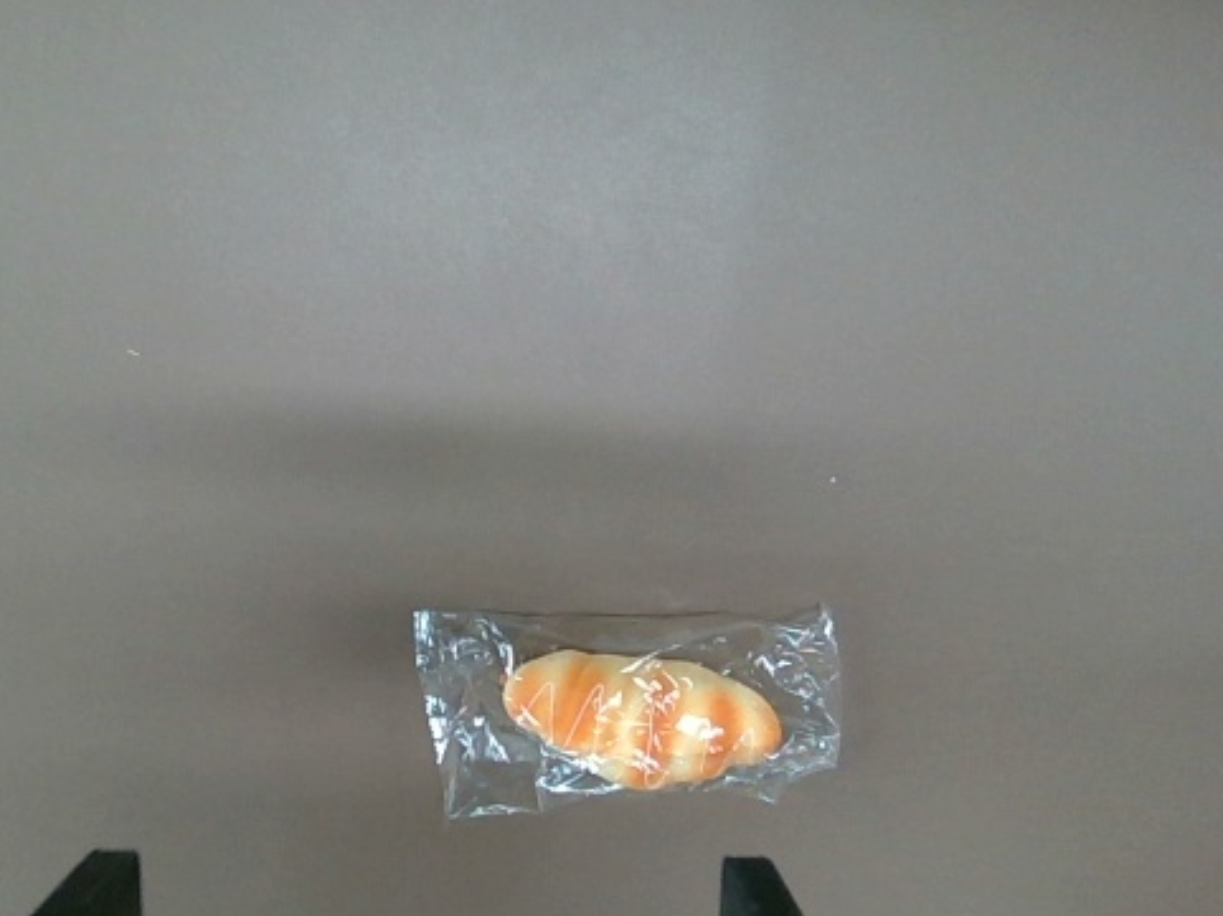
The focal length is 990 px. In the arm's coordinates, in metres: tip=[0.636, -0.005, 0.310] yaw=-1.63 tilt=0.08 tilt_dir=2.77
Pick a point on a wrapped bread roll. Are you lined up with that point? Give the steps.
Wrapped bread roll: pixel (638, 719)
Going straight down, the gripper lands at: (483, 460)
Gap right in the picture ≈ 0.071 m
Gap up in the picture ≈ -0.114 m
Picture right, in the arm's axes = (cos(yaw), sin(yaw)) = (cos(-1.63), sin(-1.63)) = (-0.059, -0.998)
Picture up, in the arm's axes = (-sin(yaw), cos(yaw)) = (0.998, -0.059)
Move = gap right × picture right + gap up × picture up = 0.071 × (-0.059, -0.998) + (-0.114) × (0.998, -0.059) = (-0.118, -0.064) m
Target = tip + move = (0.636, -0.005) + (-0.118, -0.064) = (0.518, -0.069) m
Distance to move = √((-0.118)² + (-0.064)²) = 0.134 m
Lined up (within 0.02 m)? 0.134 ≥ 0.02, so no
